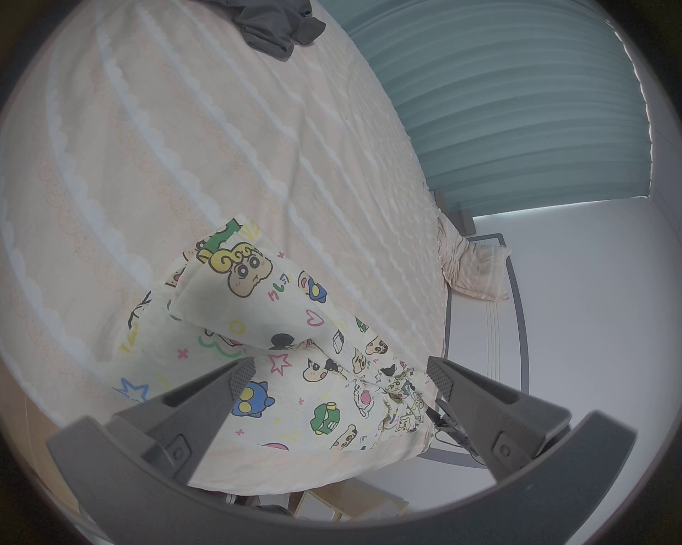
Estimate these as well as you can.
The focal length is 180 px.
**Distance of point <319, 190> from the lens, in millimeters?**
248 millimeters.

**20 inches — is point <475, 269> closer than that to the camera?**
No.

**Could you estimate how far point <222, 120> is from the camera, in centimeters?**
13.9 centimeters.

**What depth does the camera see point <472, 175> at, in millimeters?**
1176 millimeters.

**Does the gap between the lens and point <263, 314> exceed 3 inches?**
Yes.

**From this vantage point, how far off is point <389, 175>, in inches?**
19.2 inches.

